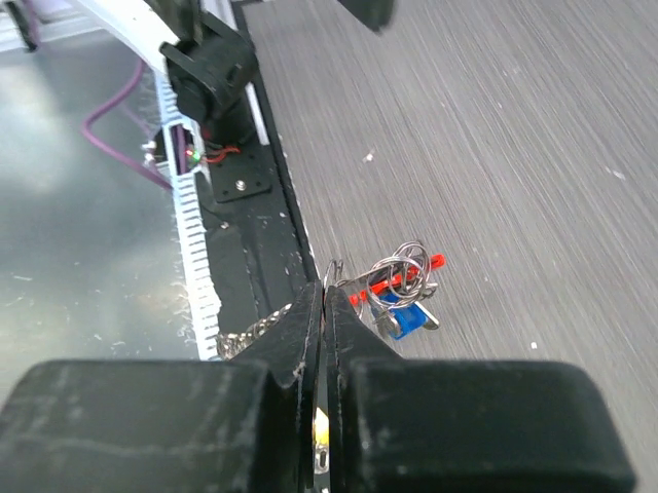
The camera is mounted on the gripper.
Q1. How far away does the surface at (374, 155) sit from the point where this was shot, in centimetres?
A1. 49.5 cm

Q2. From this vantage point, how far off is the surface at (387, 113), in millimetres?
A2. 518 mm

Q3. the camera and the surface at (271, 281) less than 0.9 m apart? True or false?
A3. true

